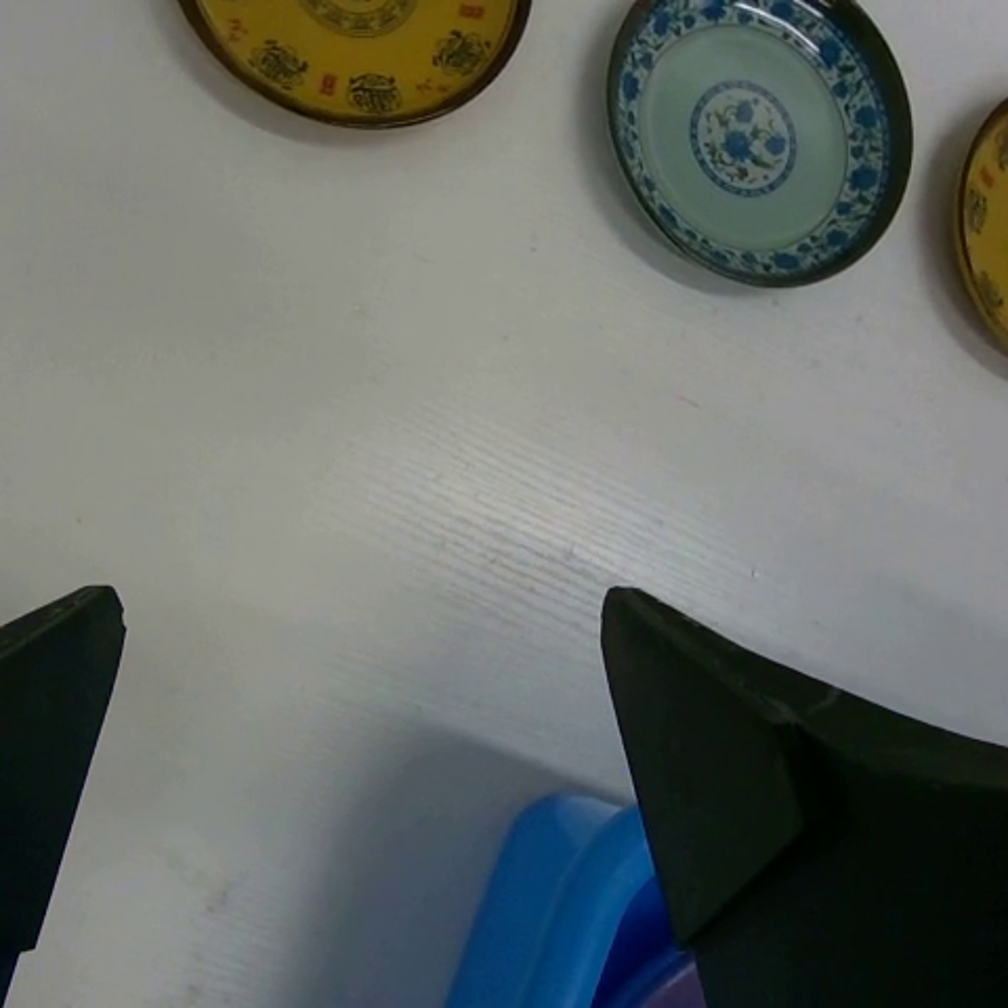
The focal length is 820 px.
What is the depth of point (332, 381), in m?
0.331
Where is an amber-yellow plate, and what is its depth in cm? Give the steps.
Pixel: (372, 64)
Endpoints: (225, 64), (505, 64)
Apparent size = 505 - 225 = 280 px
Real size ≈ 11.2 cm
Distance = focal length · real size / apparent size = 820 · 11.2 / 280 = 32.8 cm
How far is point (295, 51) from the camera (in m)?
0.331
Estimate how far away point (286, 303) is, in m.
0.328
